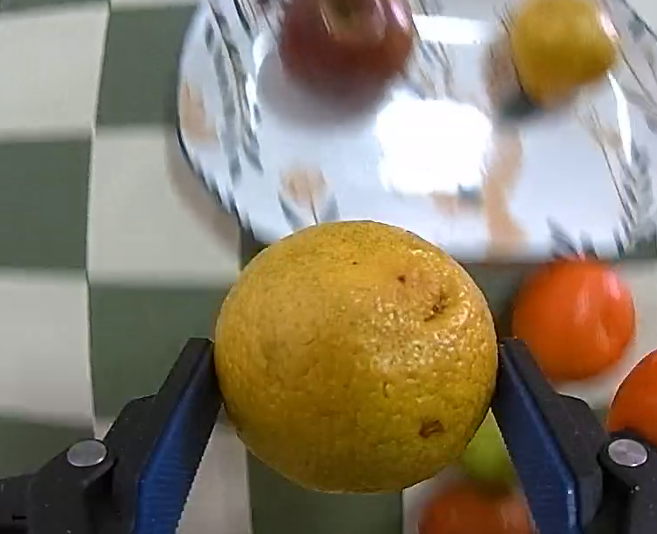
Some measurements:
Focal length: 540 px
[request] Camera-to-spot at pixel (347,304) range?
[reply] Approximately 94 mm.
[request] Camera-to-spot at pixel (473,328) range?
[reply] Approximately 98 mm.
[request] Camera-to-spot at pixel (255,95) range?
[reply] Approximately 266 mm.
